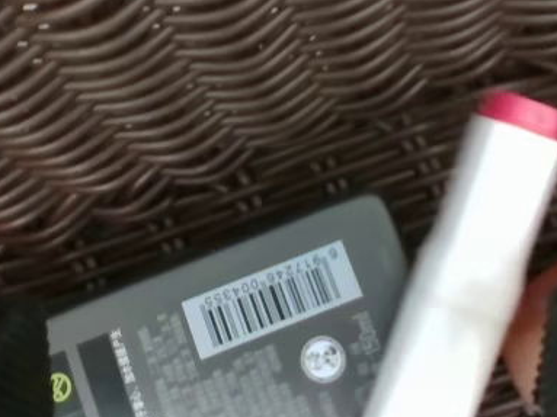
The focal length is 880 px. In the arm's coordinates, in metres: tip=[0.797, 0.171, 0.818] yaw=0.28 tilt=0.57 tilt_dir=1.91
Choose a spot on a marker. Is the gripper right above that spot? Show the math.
Marker: pixel (458, 289)
Where the gripper would land: (296, 302)
Gap right in the picture ≈ 0.028 m
Gap up in the picture ≈ 0.002 m
Picture right, in the arm's axes = (cos(yaw), sin(yaw)) = (cos(0.28), sin(0.28)) = (0.961, 0.276)
Picture up, in the arm's axes = (-sin(yaw), cos(yaw)) = (-0.276, 0.961)
Move = gap right × picture right + gap up × picture up = 0.028 × (0.961, 0.276) + 0.002 × (-0.276, 0.961) = (0.026, 0.010) m
Target = tip + move = (0.797, 0.171) + (0.026, 0.010) = (0.823, 0.181) m
Length of the move = √(0.026² + 0.010²) = 0.028 m
Lined up (within 0.02 m)? 0.028 ≥ 0.02, so no
